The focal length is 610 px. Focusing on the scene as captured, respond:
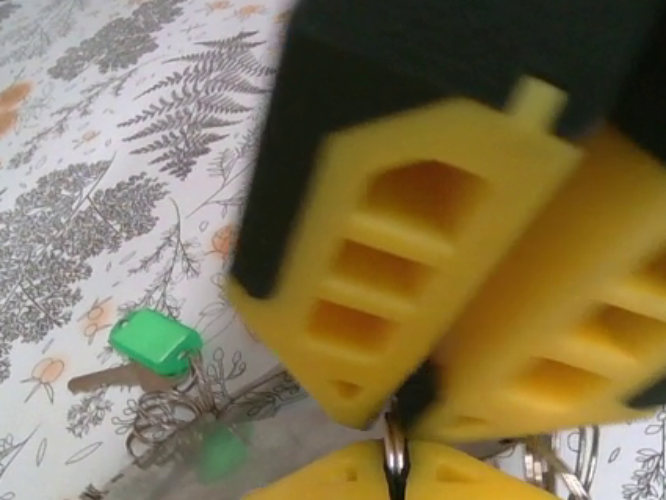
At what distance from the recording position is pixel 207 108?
1.252ft

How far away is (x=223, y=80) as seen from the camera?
400 millimetres

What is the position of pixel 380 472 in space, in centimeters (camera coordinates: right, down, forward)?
(0.6, 2.9, 8.0)

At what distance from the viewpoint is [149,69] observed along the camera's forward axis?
0.440 meters

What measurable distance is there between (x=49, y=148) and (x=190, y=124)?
0.097 meters

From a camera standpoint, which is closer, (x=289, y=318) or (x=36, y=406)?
(x=289, y=318)

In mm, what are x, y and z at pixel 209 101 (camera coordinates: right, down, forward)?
(-76, -93, 387)

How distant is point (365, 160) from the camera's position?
4.8cm

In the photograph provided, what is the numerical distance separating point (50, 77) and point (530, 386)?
19.12 inches

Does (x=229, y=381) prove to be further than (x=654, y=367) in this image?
Yes

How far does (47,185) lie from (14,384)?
143 millimetres

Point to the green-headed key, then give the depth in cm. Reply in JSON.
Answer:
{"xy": [155, 340], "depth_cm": 24.2}

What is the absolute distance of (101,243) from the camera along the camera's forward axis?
12.44 inches

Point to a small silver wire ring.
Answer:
(392, 441)

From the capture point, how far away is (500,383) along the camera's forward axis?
73 millimetres

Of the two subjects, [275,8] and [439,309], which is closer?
[439,309]

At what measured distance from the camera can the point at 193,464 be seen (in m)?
0.216

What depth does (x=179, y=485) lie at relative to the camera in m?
0.212
